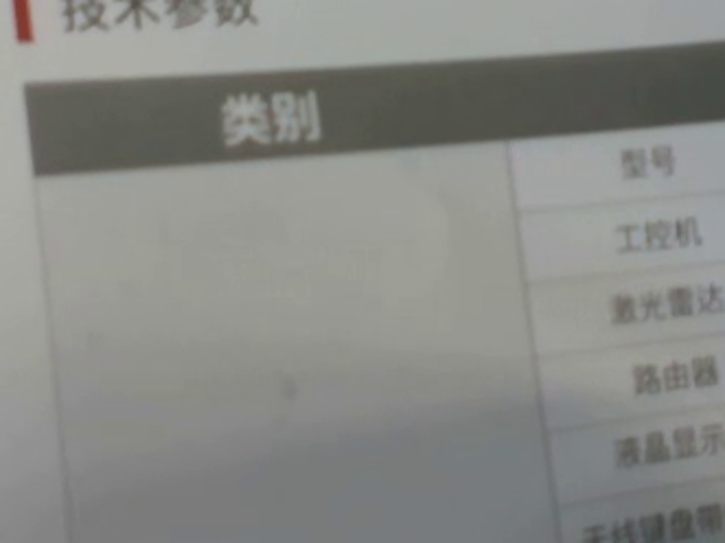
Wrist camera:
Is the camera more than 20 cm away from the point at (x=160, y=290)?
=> no
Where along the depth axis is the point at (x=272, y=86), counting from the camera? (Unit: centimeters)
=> approx. 12.7 cm
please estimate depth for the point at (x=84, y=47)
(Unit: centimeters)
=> approx. 12.0 cm
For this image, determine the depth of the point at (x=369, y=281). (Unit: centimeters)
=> approx. 12.9 cm
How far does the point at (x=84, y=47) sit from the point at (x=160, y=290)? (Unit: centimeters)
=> approx. 2.3 cm
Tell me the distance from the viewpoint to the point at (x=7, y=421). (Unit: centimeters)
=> approx. 11.8 cm
